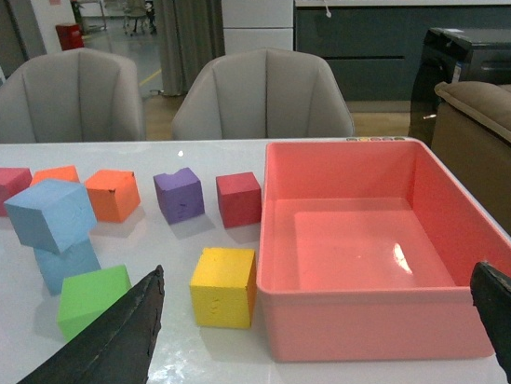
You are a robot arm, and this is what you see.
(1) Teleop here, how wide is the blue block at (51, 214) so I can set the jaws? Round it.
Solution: 9 centimeters
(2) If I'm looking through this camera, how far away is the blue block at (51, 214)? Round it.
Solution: 40 centimeters
